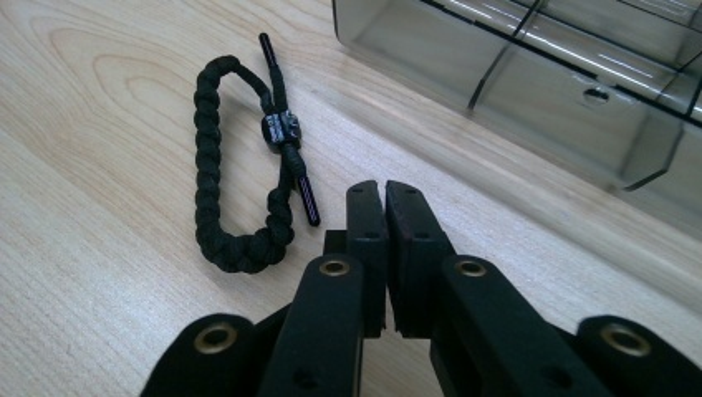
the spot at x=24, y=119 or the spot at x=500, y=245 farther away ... The spot at x=24, y=119
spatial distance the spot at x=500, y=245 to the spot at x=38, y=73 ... 204 millimeters
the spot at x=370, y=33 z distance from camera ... 161 millimeters
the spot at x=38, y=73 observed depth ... 157 millimeters
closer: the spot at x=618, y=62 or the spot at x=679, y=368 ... The spot at x=679, y=368
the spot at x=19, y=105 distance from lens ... 151 millimeters
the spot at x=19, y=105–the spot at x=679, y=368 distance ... 220 millimeters
